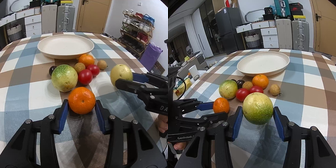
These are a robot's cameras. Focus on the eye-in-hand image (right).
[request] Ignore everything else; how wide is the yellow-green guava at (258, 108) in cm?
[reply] 4.4
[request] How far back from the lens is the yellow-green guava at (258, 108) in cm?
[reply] 10.0
